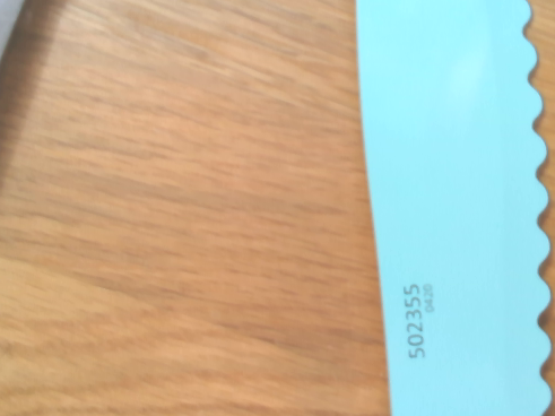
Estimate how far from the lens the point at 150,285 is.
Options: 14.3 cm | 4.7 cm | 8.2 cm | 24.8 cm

14.3 cm

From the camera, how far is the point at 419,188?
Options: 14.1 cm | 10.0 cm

14.1 cm

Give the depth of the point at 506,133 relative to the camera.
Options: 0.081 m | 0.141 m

0.141 m

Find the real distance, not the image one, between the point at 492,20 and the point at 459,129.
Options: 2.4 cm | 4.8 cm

2.4 cm

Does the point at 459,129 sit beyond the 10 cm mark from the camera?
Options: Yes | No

Yes

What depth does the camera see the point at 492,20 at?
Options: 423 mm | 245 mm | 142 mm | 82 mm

142 mm

